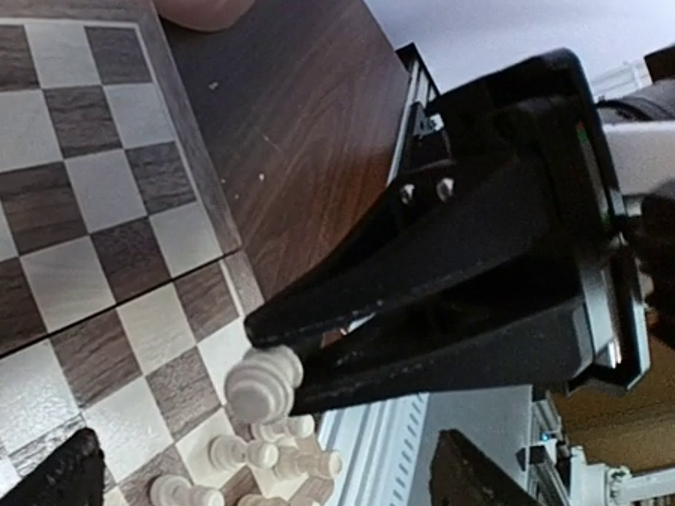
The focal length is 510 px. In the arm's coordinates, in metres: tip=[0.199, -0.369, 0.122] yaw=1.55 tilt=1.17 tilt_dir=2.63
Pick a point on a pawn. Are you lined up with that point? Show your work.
Pawn: pixel (176, 497)
Going straight down, the gripper lands at: (67, 447)
Offset right in the picture ≈ 0.039 m
Offset up in the picture ≈ -0.015 m
Picture right, in the arm's axes = (cos(yaw), sin(yaw)) = (cos(1.55), sin(1.55)) = (0.021, 1.000)
Picture up, in the arm's axes = (-sin(yaw), cos(yaw)) = (-1.000, 0.021)
Move = offset right × picture right + offset up × picture up = 0.039 × (0.021, 1.000) + (-0.015) × (-1.000, 0.021) = (0.016, 0.039) m
Target = tip + move = (0.199, -0.369) + (0.016, 0.039) = (0.215, -0.330) m
Length of the move = √(0.016² + 0.039²) = 0.042 m
Lined up (within 0.02 m)? 0.042 ≥ 0.02, so no
